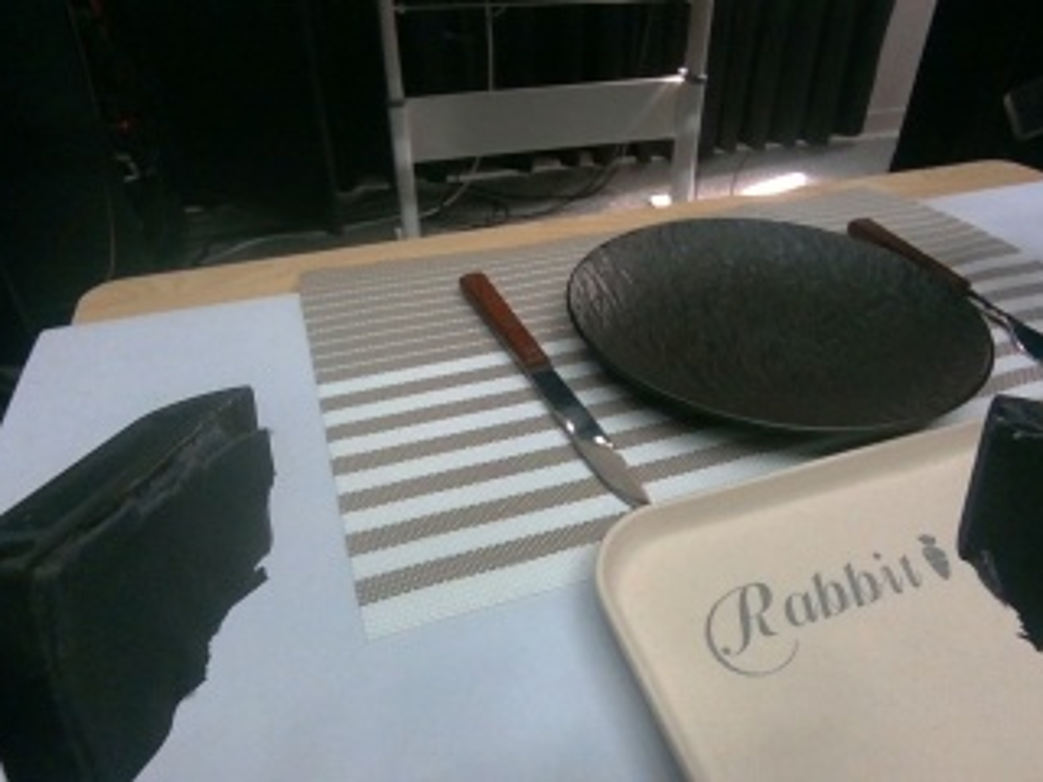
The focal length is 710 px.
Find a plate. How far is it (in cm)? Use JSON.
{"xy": [777, 317], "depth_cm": 37.9}
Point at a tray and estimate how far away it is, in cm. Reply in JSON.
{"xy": [871, 653], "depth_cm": 22.3}
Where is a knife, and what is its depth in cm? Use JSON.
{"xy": [552, 382], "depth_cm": 33.6}
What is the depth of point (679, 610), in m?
0.236
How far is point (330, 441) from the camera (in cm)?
30.9
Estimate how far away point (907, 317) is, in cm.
37.0
